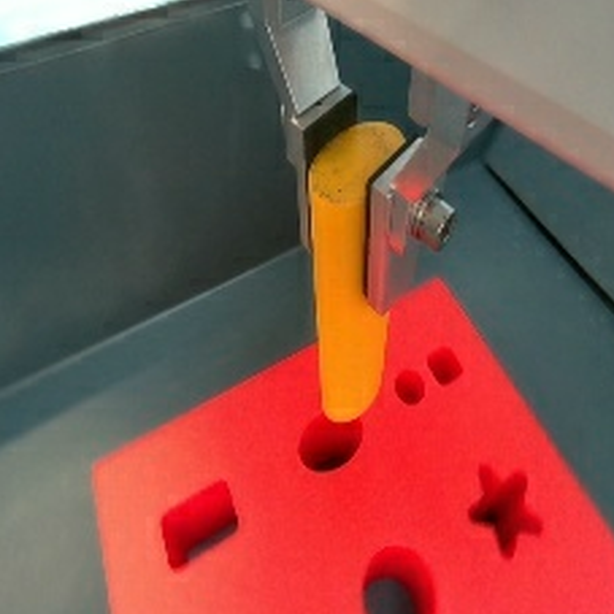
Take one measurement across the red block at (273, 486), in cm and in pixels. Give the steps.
Real size ≈ 25.2 cm
Edges: (96, 486), (577, 486)
Size in the image = 577 − 96 = 481 px
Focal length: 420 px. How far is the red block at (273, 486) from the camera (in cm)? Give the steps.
Distance = focal length × real size ÷ size in the image = 420 × 25.2 ÷ 481 = 22.0 cm
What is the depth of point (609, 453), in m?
0.285
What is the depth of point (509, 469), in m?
0.225
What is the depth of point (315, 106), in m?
0.127
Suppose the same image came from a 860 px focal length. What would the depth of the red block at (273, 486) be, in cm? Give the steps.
Distance = focal length × real size ÷ size in the image = 860 × 25.2 ÷ 481 = 45.1 cm
